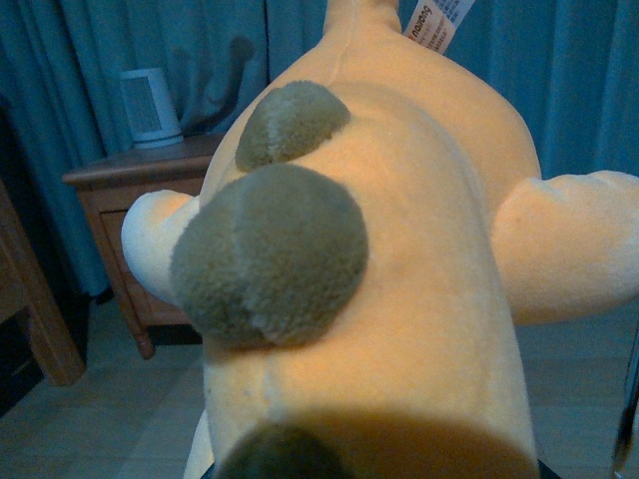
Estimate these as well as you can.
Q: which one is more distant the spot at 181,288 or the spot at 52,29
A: That's the spot at 52,29.
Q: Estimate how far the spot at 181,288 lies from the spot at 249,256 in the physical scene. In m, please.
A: Straight line: 0.015 m.
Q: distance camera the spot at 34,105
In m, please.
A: It's about 1.083 m away.
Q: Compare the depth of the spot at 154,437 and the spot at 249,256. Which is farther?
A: That's the spot at 154,437.
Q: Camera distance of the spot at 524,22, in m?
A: It's 0.946 m away.
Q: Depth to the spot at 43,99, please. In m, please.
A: It's 1.085 m away.
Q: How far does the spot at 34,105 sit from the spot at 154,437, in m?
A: That's roughly 0.938 m.
